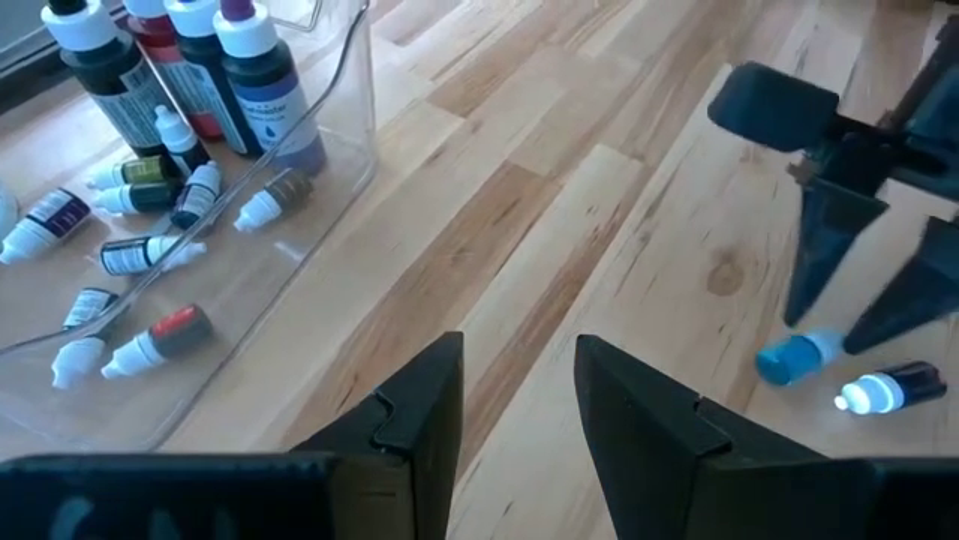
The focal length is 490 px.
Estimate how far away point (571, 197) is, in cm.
31.5
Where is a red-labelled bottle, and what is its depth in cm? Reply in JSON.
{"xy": [147, 21], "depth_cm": 25.4}
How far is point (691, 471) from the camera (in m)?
0.061
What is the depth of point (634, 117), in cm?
36.1
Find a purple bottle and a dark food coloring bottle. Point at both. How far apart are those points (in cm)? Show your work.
Purple bottle: at (258, 60), depth ≈ 24.2 cm
Dark food coloring bottle: at (101, 54), depth ≈ 25.1 cm
Difference across the image ≈ 8.7 cm
Depth difference = 25.1 − 24.2 = 0.9 cm
Total distance = √(difference across the image² + depth difference²) = √(8.7² + 0.9²) = 8.7 cm
